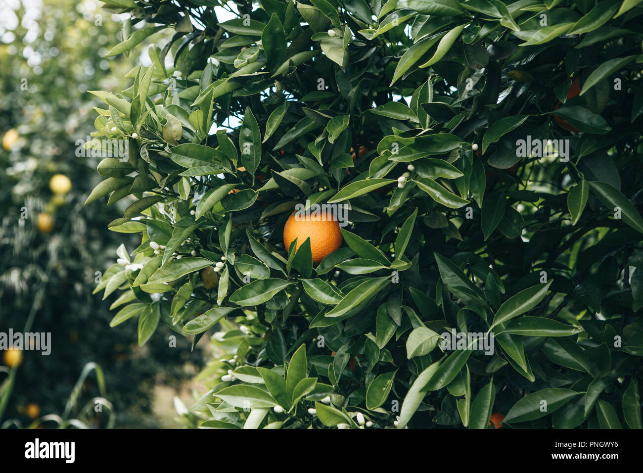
The physical length of the green leaf at pixel [540, 327] comes to roughly 8.6 centimetres.
The ripe orange fruit at pixel [315, 232] measures 7.6 centimetres across.
